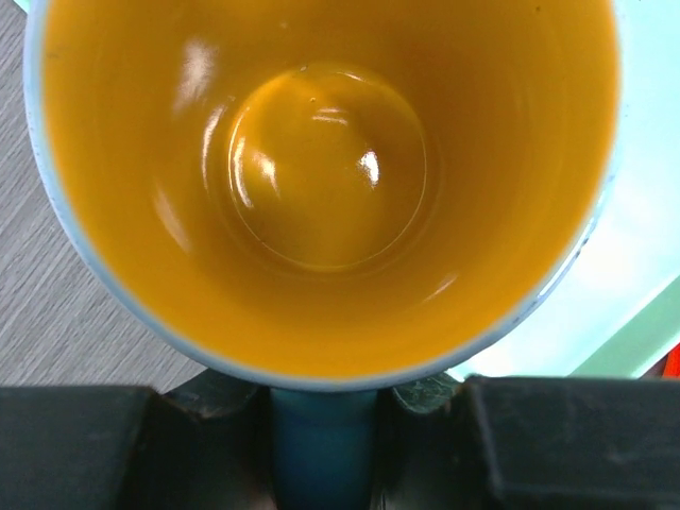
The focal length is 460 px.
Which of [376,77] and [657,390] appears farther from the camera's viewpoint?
[376,77]

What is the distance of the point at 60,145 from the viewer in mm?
66

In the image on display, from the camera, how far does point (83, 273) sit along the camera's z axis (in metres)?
0.203

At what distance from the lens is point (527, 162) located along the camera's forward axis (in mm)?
84

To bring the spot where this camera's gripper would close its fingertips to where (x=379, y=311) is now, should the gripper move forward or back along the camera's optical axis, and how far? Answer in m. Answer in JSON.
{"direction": "back", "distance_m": 0.056}

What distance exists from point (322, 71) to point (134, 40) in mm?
70

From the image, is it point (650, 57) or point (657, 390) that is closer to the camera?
point (657, 390)

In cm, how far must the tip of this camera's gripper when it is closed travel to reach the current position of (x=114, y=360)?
11.9

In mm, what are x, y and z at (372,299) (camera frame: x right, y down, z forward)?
(7, 10, 104)

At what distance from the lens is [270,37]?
0.122 metres

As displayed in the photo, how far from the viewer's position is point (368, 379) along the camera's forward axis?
65 mm

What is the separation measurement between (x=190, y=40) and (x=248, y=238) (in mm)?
57

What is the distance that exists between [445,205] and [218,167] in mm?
65

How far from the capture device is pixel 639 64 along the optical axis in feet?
0.607

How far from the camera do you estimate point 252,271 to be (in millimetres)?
117

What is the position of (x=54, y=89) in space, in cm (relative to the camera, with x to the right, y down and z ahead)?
(-4.2, -2.4, 6.6)

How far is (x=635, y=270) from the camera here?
0.196 metres

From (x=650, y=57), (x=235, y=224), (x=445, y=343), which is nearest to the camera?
(x=445, y=343)

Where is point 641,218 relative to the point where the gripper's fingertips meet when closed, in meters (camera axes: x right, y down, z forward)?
(0.131, -0.034, 0.044)

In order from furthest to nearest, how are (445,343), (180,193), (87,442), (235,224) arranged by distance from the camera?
(235,224)
(180,193)
(445,343)
(87,442)

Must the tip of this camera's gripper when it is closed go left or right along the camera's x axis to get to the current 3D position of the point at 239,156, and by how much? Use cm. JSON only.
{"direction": "left", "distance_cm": 2.7}

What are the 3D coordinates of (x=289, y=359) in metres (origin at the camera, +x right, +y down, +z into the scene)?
(-0.008, 0.016, 0.070)

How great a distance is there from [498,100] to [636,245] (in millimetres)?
140

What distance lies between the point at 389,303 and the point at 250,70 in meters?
0.079

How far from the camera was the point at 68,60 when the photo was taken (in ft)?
0.224
